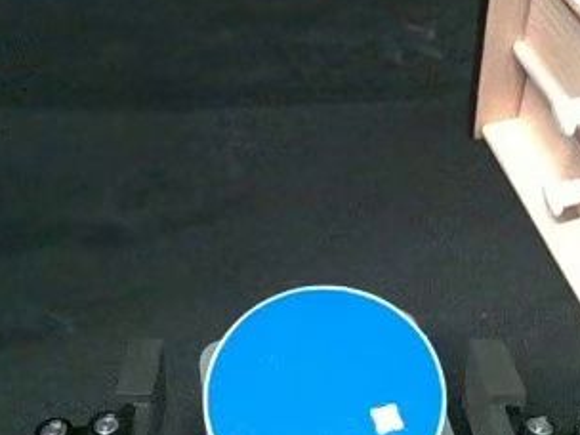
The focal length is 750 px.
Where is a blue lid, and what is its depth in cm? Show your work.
Location: (327, 393)
Endpoints: (205, 398), (445, 398)
Span in pixels = 445 − 205 = 240 px
Real span ≈ 5.3 cm
Distance from the camera = focal length × real span ÷ span in pixels = 750 × 5.3 ÷ 240 = 16.6 cm
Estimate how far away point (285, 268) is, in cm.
25.7
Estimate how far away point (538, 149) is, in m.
0.268
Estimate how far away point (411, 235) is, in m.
0.262
